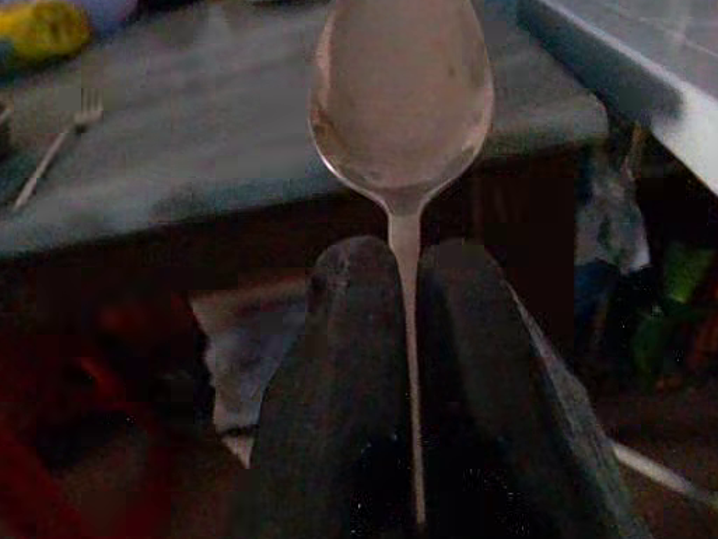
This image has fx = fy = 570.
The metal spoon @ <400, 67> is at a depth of 121 mm.
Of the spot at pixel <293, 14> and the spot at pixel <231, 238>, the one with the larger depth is the spot at pixel <293, 14>.
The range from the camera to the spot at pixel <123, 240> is 306 mm.
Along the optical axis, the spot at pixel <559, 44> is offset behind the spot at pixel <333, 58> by 324 mm.
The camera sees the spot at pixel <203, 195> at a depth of 299 mm.
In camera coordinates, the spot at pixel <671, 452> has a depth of 890 mm.
